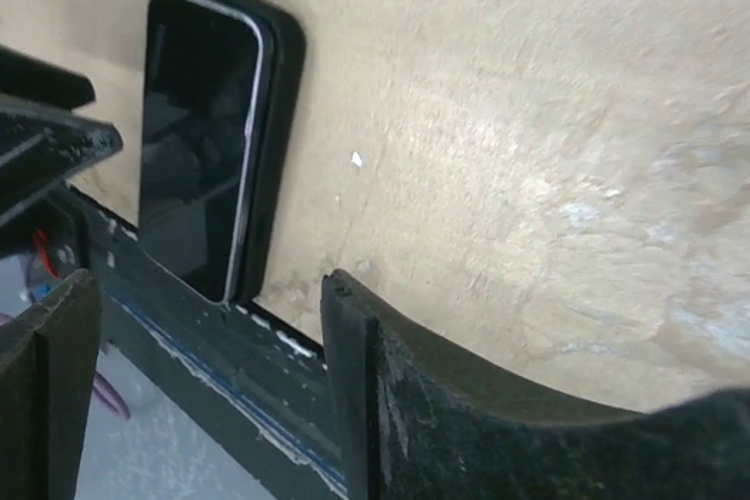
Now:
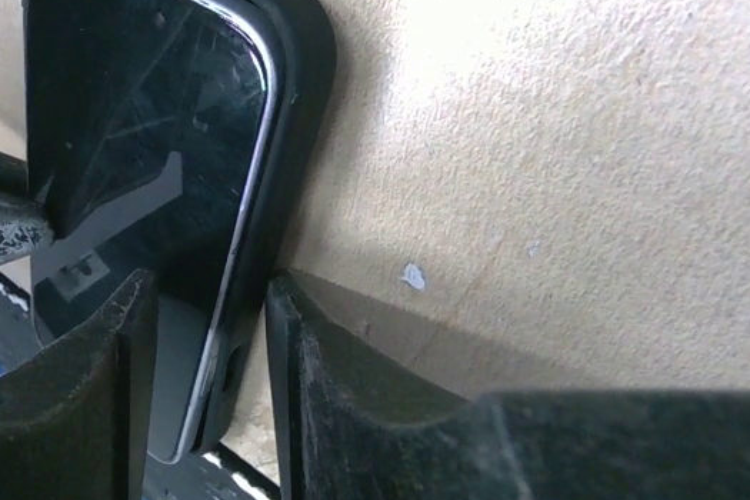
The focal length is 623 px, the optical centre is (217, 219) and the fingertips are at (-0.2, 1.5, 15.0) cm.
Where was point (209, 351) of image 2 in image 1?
[239, 224]
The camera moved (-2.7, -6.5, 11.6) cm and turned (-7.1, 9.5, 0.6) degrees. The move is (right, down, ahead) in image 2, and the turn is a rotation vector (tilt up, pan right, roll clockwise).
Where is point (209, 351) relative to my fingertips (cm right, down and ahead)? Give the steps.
In image 1: (239, 224)
Lens distortion: small
With the camera's turn undone = (239, 224) rotated by (7.1, -9.5, -0.6) degrees = (135, 146)
Shift in y = 146 − 351 = -205 px
Pixels from centre = 146 − 219 = -73 px
Depth = (focal length × move down − pixels from centre × move ahead) / shift = (623 × (-6.5) − (-73) × 11.6) / (-205) = (-4049.5 − (-846.8)) / (-205) = -3202.7 / (-205) = 15.6 cm
Right of the camera = (x − centre x) × depth / focal length = (209 − 217) × 15.6 / 623 = -0.2 cm
Down from the camera = (y − centre y) × depth / focal length = (351 − 219) × 15.6 / 623 = 3.3 cm
Offset = (right, down, depth) − fingertips = (-0.2, 3.3, 15.6) − (-0.2, 1.5, 15.0) = (0.0, 1.8, 0.6) cm
Between the fingers? maybe
